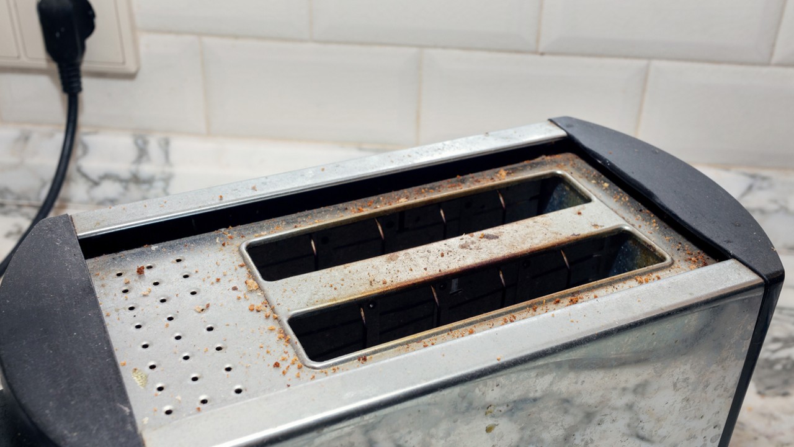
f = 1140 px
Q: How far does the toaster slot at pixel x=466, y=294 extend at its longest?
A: It's about 152 mm long.
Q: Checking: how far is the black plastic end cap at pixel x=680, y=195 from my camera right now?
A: That's 469 mm.
